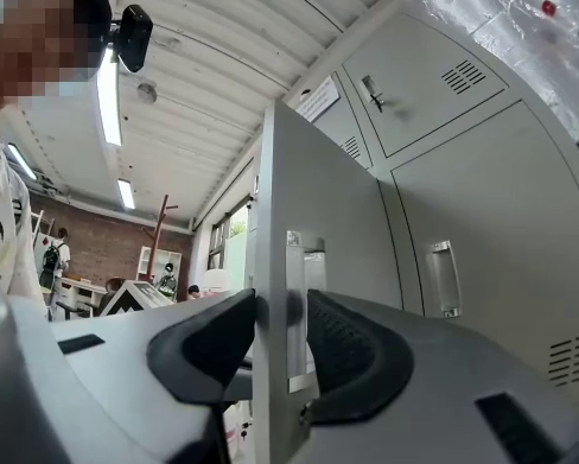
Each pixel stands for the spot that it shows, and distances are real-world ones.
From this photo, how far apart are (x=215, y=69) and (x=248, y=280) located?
5.850 feet

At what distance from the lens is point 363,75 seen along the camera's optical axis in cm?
35.2

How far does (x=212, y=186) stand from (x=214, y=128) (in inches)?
56.15

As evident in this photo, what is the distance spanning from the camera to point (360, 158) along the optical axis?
0.354 meters

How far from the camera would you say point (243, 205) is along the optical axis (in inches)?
119.41

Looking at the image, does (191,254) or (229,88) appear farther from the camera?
(191,254)

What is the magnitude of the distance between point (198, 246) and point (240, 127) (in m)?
3.050

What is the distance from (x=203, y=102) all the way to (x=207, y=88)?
0.185m

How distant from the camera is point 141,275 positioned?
366.7 centimetres

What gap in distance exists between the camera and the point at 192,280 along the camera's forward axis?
395.1cm

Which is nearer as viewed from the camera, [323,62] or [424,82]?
[424,82]

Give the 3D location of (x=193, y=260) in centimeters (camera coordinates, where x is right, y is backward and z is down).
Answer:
(-232.6, -409.6, 75.5)

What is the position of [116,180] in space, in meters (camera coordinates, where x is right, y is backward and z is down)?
(-3.509, -2.626, -0.900)

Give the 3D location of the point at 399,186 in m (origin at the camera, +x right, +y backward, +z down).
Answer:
(0.193, -0.280, -0.073)

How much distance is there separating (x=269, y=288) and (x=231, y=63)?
1870 millimetres

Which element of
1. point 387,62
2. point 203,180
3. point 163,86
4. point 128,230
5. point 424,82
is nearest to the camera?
point 424,82

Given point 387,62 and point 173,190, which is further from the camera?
point 173,190

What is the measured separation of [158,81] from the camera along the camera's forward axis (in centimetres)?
111.4

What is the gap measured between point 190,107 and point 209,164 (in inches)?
40.47

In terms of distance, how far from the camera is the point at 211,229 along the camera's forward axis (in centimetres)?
412.0

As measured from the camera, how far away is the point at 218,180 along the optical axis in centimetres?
290.5

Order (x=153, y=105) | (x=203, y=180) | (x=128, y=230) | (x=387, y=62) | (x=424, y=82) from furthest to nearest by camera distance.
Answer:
(x=128, y=230) > (x=203, y=180) > (x=153, y=105) > (x=387, y=62) > (x=424, y=82)

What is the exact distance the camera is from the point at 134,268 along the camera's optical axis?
3.591 m
